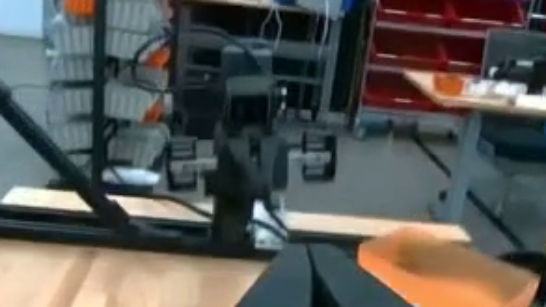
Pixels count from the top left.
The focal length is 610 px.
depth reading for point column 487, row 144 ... 128 inches
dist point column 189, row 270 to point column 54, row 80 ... 87 inches
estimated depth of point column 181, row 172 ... 25 inches
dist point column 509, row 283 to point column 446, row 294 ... 4 inches
